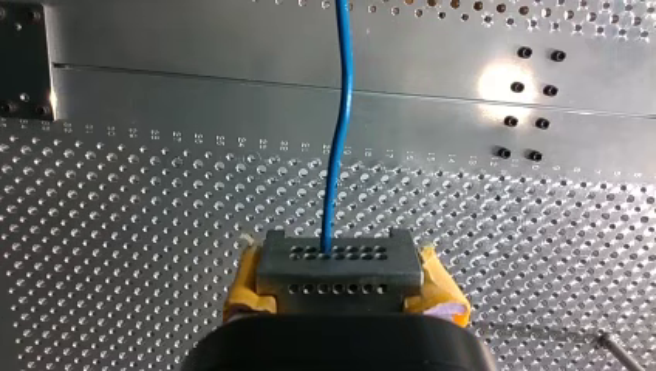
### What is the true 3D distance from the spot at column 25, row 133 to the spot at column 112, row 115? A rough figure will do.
about 8cm

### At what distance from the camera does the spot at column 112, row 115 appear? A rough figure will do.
about 43cm

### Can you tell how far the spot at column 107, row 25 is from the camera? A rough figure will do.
about 40cm

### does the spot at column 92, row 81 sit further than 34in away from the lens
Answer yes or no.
no

